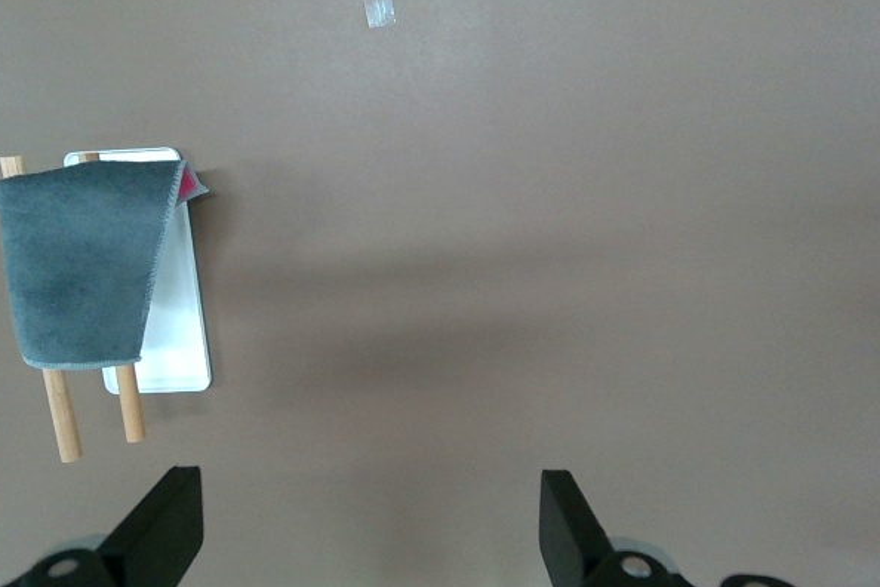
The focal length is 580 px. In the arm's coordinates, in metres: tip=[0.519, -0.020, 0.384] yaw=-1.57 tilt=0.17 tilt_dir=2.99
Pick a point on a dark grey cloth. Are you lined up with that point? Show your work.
Dark grey cloth: at (85, 226)
Where the gripper would land: (409, 226)
Offset right in the image: about -0.236 m
Offset up in the image: about 0.027 m
Image right, in the arm's axes = (cos(yaw), sin(yaw)) = (cos(-1.57), sin(-1.57)) = (0.001, -1.000)
Image up, in the arm's axes = (-sin(yaw), cos(yaw)) = (1.000, 0.001)
Move = offset right * image right + offset up * image up = -0.236 * (0.001, -1.000) + 0.027 * (1.000, 0.001) = (0.027, 0.236) m
New position = tip + move = (0.519, -0.020) + (0.027, 0.236) = (0.546, 0.216) m
Distance to move = sqrt(0.027^2 + 0.236^2) = 0.238 m
Lined up (within 0.02 m)? 0.238 >= 0.02, so no
